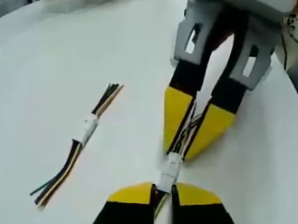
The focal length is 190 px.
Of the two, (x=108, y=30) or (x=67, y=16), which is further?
(x=67, y=16)

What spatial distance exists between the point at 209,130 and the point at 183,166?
0.039 m

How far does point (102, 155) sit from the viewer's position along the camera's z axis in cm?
15.9

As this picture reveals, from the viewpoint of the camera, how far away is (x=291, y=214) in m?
0.105

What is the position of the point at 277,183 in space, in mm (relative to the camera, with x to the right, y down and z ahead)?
(107, 65, 128)

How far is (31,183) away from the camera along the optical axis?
13.3 centimetres

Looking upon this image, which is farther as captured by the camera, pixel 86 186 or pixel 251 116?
pixel 251 116

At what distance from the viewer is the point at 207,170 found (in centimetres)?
14.6

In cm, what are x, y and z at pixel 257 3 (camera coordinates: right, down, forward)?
(7.5, -7.5, 10.1)

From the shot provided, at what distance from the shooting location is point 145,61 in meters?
0.276

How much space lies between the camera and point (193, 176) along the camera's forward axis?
0.471ft

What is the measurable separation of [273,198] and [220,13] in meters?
0.157

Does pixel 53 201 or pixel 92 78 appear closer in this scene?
pixel 53 201

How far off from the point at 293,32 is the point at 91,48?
392.0cm

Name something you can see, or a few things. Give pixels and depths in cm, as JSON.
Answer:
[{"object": "white JST connector", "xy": [171, 168], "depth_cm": 13.7}]

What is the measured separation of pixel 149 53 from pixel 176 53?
166 millimetres

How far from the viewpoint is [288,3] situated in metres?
0.087

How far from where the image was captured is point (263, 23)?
12.1 centimetres
